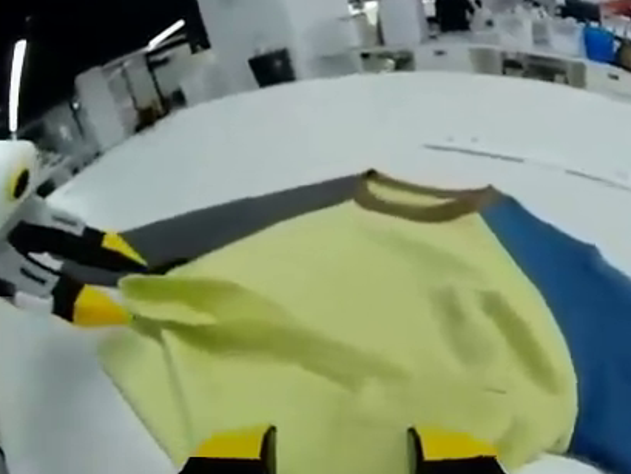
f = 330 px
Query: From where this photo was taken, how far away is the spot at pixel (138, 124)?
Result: ~518.8 centimetres
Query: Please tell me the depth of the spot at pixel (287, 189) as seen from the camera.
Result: ~36.5 centimetres
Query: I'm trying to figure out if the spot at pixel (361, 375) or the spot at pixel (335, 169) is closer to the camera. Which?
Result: the spot at pixel (361, 375)
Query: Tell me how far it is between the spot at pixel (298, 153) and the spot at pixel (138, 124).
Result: ~609.5 centimetres
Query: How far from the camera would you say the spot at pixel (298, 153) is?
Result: ~46.0 centimetres
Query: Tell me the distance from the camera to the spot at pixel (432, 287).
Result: ~19.4 centimetres
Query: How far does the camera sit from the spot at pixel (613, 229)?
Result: ~19.3 centimetres
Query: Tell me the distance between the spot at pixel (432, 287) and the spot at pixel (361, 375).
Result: ~7.4 centimetres
